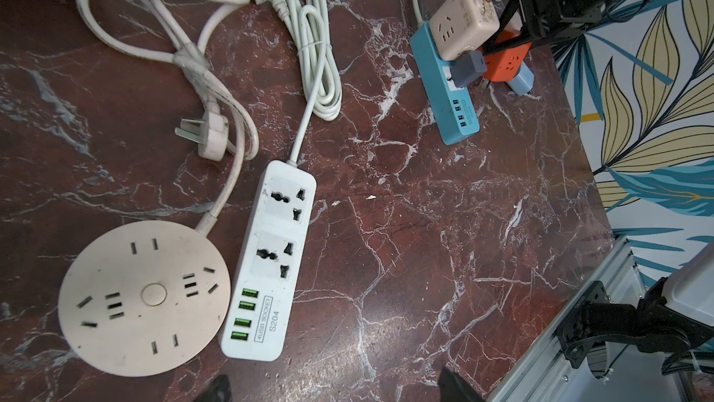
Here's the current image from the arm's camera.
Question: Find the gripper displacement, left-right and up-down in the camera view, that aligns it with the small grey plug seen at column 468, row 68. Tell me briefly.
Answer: Correction is 18.0 centimeters to the right and 11.2 centimeters up.

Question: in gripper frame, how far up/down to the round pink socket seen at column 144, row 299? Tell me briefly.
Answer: The gripper should go 3.4 centimeters down.

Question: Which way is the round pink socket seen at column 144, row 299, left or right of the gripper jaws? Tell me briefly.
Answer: Left, I think.

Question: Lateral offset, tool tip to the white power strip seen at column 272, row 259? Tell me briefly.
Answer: From here, 5.5 centimeters to the left.

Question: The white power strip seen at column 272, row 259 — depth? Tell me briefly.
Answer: 22.9 centimeters, roughly.

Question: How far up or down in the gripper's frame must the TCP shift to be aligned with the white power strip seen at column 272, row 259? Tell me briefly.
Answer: It's 3.4 centimeters down in the gripper's frame.

